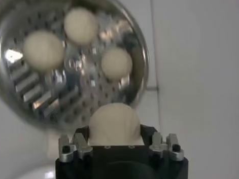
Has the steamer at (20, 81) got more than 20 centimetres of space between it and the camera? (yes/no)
Yes.
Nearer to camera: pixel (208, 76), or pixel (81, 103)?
Pixel (81, 103).
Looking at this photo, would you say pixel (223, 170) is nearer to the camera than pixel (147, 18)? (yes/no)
Yes.
